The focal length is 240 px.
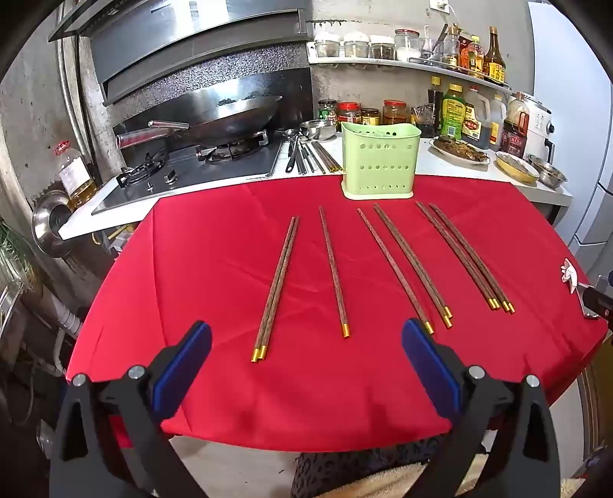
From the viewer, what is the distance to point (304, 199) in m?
0.448

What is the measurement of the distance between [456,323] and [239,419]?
0.267 metres

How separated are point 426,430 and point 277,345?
7.30 inches

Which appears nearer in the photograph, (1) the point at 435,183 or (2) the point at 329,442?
(2) the point at 329,442

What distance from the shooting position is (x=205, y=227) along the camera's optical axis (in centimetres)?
41.7

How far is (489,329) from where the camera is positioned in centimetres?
22.1

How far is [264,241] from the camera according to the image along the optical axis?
371 mm

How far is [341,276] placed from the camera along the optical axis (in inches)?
12.14

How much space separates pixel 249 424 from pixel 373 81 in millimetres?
1000

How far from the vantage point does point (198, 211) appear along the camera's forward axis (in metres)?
0.461

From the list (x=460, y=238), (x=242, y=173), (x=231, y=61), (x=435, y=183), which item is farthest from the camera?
(x=231, y=61)

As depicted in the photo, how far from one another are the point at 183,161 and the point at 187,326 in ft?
2.260

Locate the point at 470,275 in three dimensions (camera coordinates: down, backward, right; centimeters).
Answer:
(2.5, -28.4, 24.0)

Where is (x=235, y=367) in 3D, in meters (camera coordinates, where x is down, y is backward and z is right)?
(0.119, -0.231, -0.077)

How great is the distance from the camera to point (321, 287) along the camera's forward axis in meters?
0.299

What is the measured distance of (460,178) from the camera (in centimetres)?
48.3

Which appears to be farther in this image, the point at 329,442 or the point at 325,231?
the point at 325,231

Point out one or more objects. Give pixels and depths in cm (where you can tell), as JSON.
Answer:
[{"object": "wok", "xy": [230, 115]}, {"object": "wooden chopsticks", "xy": [333, 272], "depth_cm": 30.9}, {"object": "green utensil holder", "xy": [380, 161], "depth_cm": 37.8}, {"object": "red tablecloth", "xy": [215, 276], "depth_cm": 32.8}]
